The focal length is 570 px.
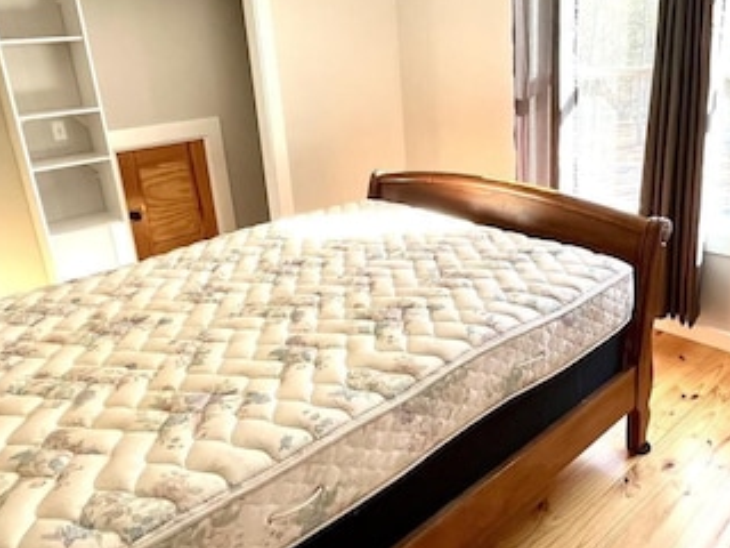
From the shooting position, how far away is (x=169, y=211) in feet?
12.3

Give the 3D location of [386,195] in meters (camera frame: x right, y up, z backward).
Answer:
(0.11, 0.39, -2.71)

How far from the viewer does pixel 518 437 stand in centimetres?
157

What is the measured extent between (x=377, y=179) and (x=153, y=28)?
184cm

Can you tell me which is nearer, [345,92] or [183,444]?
[183,444]

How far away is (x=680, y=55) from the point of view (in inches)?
86.8

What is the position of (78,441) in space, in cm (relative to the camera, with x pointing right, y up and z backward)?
(-53, -31, -114)

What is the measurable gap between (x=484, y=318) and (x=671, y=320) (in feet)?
6.08

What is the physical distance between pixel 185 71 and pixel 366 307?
8.83ft

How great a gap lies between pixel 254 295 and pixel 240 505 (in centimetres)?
79

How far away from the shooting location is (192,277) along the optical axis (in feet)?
6.32

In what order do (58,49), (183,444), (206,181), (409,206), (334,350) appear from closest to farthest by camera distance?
(183,444)
(334,350)
(409,206)
(58,49)
(206,181)

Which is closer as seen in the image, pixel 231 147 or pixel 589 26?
pixel 589 26

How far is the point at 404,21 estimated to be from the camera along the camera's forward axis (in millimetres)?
3488

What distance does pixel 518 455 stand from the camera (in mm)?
1560

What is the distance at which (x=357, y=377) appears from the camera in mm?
1268

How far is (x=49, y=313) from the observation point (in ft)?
5.69

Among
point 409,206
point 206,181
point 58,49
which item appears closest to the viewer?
point 409,206

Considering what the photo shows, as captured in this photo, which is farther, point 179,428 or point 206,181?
point 206,181

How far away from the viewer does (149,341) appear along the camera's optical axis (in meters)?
1.52

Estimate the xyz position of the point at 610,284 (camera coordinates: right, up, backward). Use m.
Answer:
(0.73, -0.02, -1.67)

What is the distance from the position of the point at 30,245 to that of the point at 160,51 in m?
1.37

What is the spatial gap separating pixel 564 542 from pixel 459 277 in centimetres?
85
